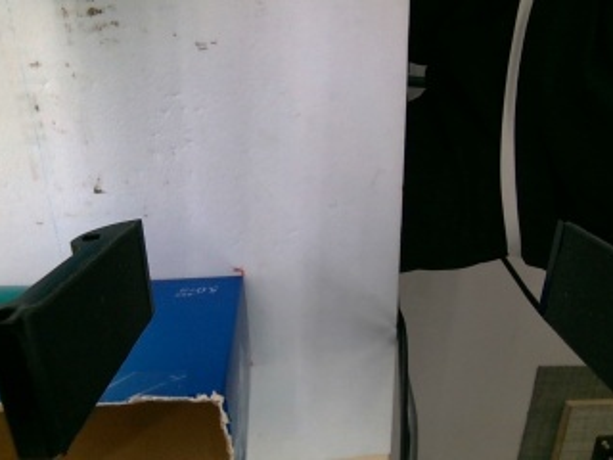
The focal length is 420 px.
**Which is more close to camera, pixel x=274, y=229 or pixel x=150, y=441?
Options: pixel x=274, y=229 | pixel x=150, y=441**
pixel x=150, y=441

**Report the depth value at pixel x=585, y=420.
Options: 601.7 cm | 363.2 cm | 219.2 cm | 132.3 cm**
132.3 cm

**I'd like the distance from the camera to pixel x=577, y=370.
Options: 126.5 cm | 234.3 cm | 434.3 cm | 804.8 cm**
126.5 cm

